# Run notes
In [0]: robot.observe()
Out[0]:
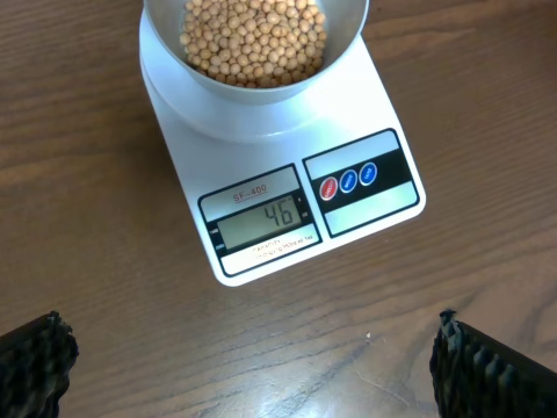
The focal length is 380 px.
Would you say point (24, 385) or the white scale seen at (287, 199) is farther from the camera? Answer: My answer is the white scale seen at (287, 199).
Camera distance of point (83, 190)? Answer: 9.9 inches, roughly.
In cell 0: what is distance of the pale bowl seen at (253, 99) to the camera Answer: Its depth is about 8.1 inches.
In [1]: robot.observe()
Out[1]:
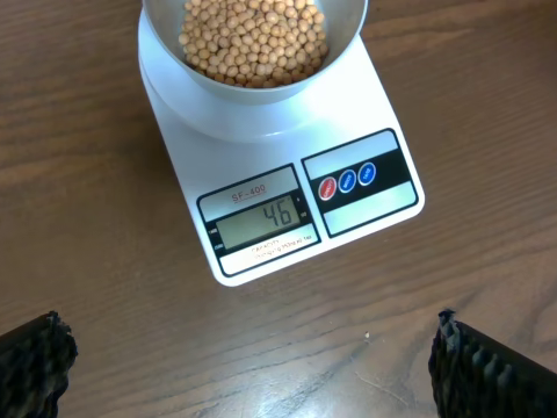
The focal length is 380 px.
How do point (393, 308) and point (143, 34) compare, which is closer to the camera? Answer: The closer one is point (143, 34).
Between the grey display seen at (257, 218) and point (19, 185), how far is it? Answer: That's roughly 6.5 inches.
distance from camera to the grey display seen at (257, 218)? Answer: 9.7 inches.
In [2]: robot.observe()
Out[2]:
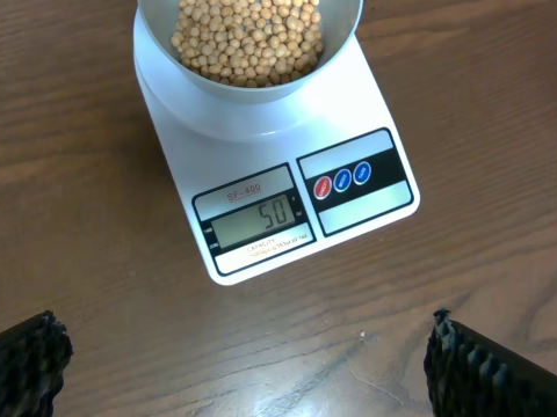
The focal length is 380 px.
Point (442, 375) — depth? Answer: 3.6 inches.
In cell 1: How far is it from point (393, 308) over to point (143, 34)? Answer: Close to 9.7 inches.
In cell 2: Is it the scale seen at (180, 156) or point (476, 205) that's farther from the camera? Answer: That's point (476, 205).
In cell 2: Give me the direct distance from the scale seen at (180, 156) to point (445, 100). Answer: It comes to 8.2 inches.
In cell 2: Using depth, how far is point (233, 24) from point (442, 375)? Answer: About 8.3 inches, straight-line.
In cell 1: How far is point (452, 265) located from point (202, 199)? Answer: approx 7.3 inches
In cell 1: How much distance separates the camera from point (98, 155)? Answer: 10.1 inches from the camera.
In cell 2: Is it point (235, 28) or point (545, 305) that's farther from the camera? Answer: My answer is point (545, 305).
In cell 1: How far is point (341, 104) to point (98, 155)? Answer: approx 6.8 inches
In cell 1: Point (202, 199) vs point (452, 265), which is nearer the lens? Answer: The closer one is point (202, 199).
